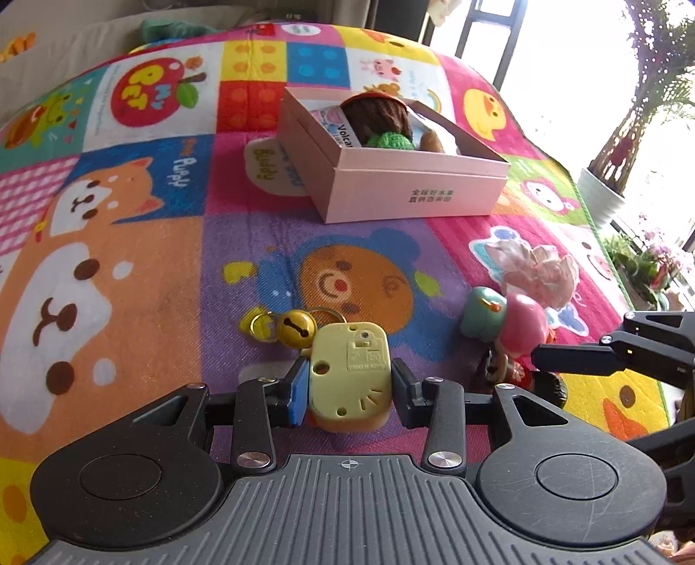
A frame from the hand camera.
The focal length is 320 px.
Looking through the camera, the pink ball at (524, 324) is about 19 centimetres away.
From the viewpoint of this photo, the pale yellow keychain toy at (350, 374) is 13 centimetres away.
The depth of the colourful play mat at (130, 270) exceeds that of the surface at (513, 414) by 12 centimetres.
The segment joining the gold bell at (298, 327) and the colourful play mat at (130, 270) has a length of 13 centimetres.
The camera depth at the teal toy at (482, 313) is 19 centimetres.
The gold bell at (298, 327) has a depth from the camera of 16 centimetres.
The crumpled pink wrapper at (539, 270) and the teal toy at (482, 313) sit about 8 centimetres from each other.
As far as I can tell, the surface at (508, 209) is 36 centimetres from the camera.
